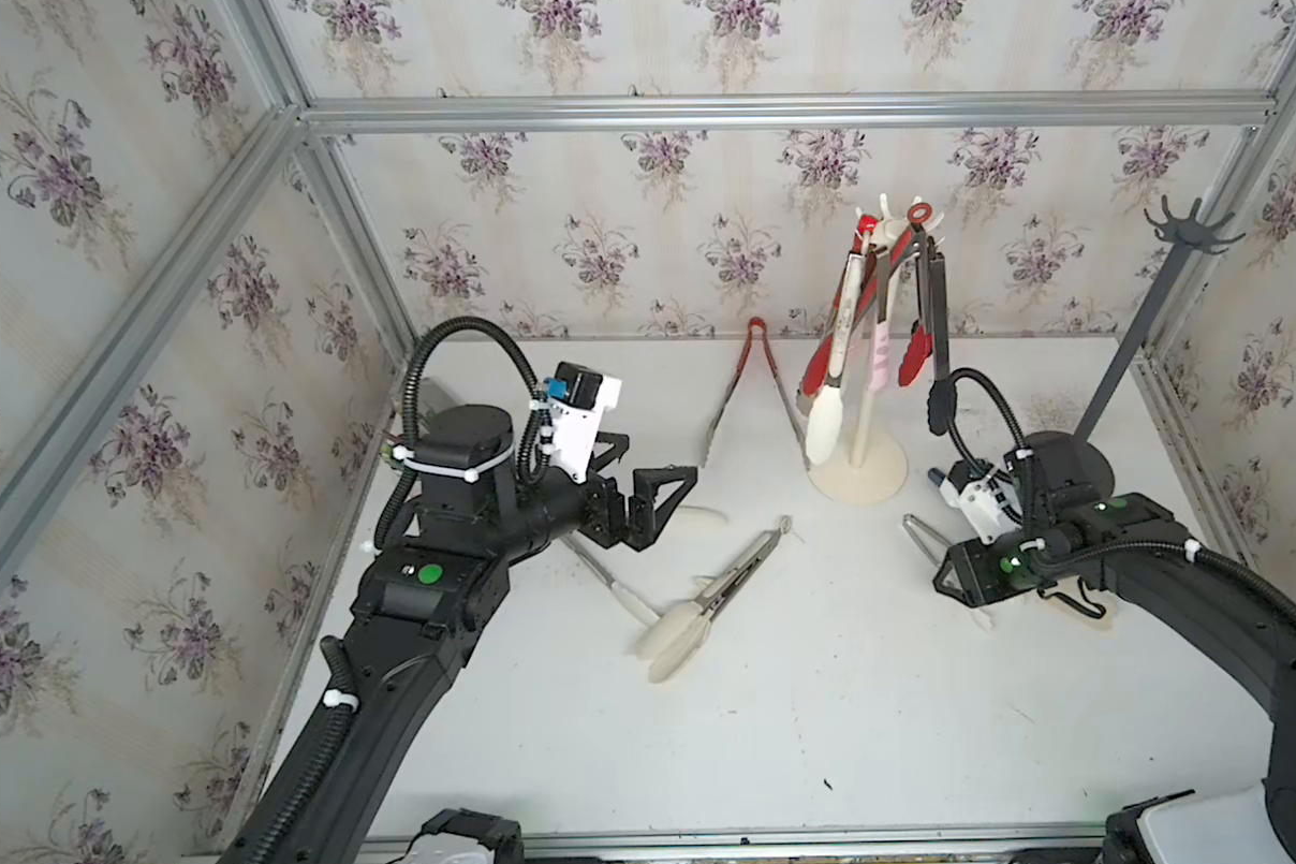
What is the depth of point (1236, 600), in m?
0.53
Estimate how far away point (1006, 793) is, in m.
0.82
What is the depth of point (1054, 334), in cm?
127.6
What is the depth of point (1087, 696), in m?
0.89
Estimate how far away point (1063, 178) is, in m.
1.08
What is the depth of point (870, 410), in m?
0.98
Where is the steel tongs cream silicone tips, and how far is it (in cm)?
(674, 638), 88.1 cm
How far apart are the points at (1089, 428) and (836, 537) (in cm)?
35.0
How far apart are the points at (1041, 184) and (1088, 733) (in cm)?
70.8
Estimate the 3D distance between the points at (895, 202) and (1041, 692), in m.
0.67
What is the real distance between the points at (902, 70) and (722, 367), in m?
0.49
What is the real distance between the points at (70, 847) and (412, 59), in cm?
85.2
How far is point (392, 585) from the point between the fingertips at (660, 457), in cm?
26.9
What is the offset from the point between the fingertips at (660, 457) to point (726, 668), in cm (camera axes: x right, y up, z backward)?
5.4, -25.2, -17.2
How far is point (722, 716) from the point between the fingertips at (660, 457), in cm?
32.4
